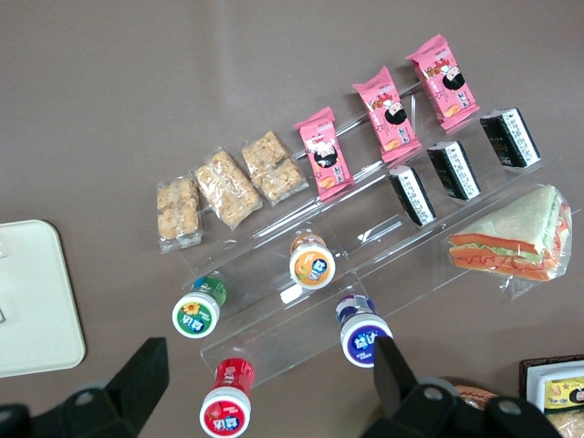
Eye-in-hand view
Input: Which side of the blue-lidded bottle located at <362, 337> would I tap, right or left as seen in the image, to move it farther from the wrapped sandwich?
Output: right
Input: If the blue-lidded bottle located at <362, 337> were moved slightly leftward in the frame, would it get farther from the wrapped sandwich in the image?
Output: yes
